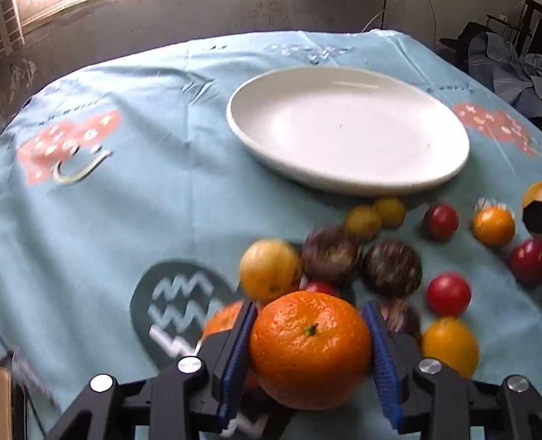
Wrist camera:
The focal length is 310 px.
The distance between the lens and the surface at [66, 302] is 0.180 meters.
The depth gap between the surface at [186, 329] and the farther surface at [105, 216] is 0.060 meters.
When the surface at [65, 272] and the surface at [173, 54] are compared by distance to the camera, the closer is the surface at [65, 272].
As for the surface at [68, 97] and the surface at [395, 328], the farther away is the surface at [68, 97].
The straight-line distance between the surface at [68, 97] and the surface at [173, 54] is 0.223 meters.
